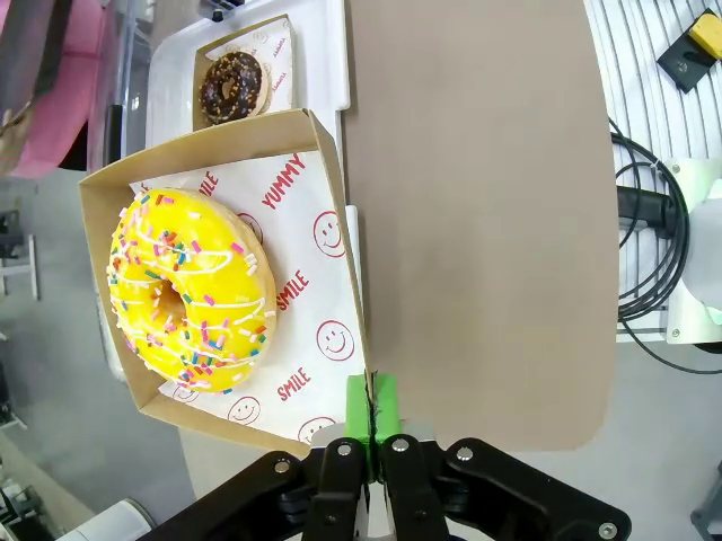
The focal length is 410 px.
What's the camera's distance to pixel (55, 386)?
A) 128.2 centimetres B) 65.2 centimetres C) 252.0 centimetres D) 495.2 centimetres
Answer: C) 252.0 centimetres
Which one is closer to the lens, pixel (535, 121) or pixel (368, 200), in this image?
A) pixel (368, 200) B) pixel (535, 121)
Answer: B) pixel (535, 121)
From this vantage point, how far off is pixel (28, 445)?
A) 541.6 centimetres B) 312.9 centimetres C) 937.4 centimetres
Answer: B) 312.9 centimetres
